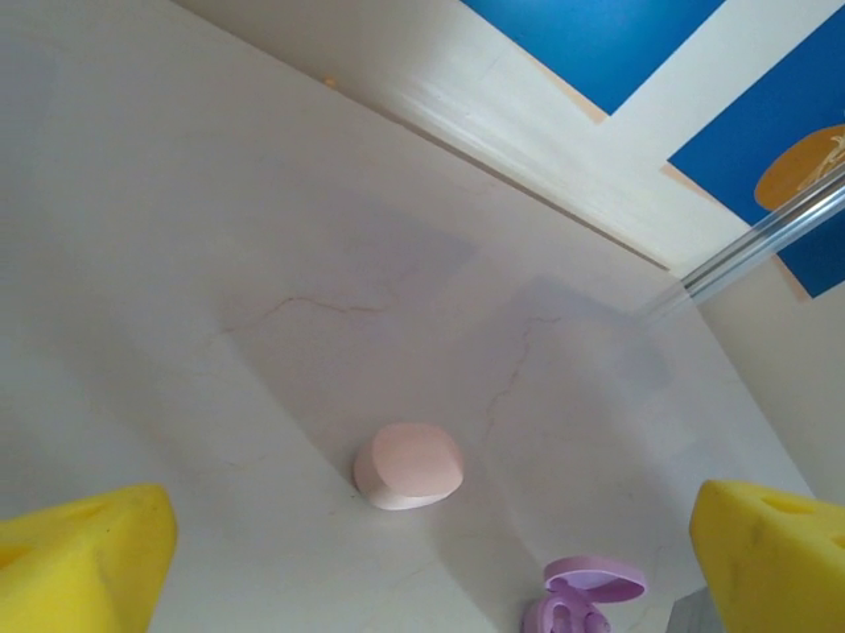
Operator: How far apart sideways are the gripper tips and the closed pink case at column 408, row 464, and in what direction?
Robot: 1.0 cm to the left
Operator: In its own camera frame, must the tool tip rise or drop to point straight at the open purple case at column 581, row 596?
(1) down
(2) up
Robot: 1
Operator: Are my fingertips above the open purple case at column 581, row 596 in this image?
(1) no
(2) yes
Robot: 2
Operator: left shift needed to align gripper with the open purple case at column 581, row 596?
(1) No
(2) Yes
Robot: 1
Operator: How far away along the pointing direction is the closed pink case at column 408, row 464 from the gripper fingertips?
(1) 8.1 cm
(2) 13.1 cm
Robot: 2
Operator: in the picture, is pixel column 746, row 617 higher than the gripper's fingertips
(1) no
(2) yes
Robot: 1
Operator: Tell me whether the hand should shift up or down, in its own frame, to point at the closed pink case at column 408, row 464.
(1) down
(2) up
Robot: 1
